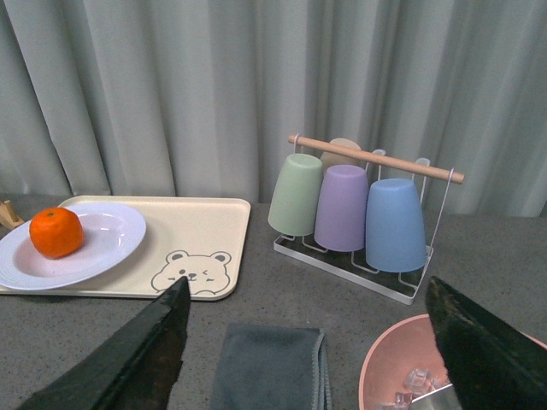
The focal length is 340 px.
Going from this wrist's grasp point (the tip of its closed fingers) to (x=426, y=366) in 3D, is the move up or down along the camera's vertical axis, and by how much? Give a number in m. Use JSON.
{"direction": "down", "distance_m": 0.135}

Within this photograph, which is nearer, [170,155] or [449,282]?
[449,282]

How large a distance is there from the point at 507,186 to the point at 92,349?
0.76 m

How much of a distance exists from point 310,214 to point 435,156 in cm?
33.1

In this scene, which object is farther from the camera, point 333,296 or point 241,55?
point 241,55

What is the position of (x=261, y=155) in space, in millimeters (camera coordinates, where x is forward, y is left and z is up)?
(683, 24, 107)

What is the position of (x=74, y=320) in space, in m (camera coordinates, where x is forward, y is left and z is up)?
(0.445, 0.263, -0.148)

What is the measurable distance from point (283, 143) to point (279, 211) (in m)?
0.19

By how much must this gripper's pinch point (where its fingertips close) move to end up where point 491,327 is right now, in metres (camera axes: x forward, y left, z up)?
(-0.024, -0.041, -0.004)

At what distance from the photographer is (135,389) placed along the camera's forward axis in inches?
2.72

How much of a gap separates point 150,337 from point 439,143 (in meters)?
0.69

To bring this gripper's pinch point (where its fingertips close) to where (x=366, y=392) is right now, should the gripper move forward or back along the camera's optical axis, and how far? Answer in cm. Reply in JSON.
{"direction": "forward", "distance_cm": 16.9}

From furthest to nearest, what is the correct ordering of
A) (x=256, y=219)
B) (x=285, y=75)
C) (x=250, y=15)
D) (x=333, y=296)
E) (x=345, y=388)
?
(x=256, y=219) → (x=285, y=75) → (x=250, y=15) → (x=333, y=296) → (x=345, y=388)

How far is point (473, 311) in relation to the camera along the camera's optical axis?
82 millimetres

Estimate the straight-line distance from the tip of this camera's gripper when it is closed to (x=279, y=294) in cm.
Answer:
39.7

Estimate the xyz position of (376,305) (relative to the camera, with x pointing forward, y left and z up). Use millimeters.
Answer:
(467, -141, -133)

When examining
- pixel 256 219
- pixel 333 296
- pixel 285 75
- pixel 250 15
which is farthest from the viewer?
pixel 256 219

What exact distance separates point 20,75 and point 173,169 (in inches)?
11.91

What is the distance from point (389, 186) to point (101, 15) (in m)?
0.51

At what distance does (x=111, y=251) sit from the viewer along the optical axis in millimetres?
562

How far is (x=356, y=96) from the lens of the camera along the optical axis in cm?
60.4

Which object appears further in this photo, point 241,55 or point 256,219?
point 256,219

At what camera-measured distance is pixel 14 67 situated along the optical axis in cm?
58.5

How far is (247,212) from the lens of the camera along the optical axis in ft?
2.19

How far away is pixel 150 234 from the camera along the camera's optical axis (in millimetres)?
612

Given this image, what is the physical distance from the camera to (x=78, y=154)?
0.66 m

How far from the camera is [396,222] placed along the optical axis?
417 mm
